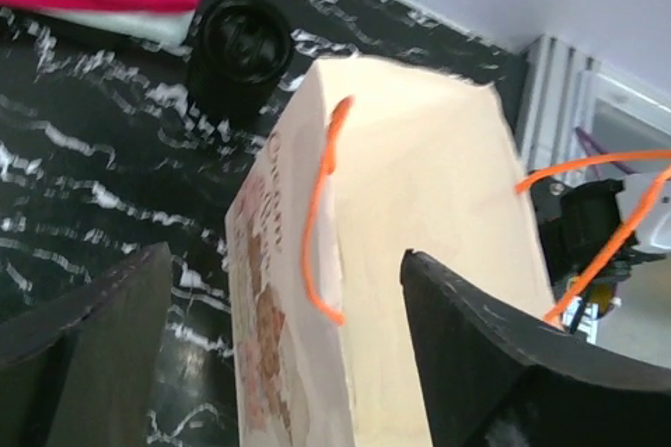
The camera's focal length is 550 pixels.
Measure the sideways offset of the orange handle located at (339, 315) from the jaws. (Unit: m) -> right: 0.021 meters
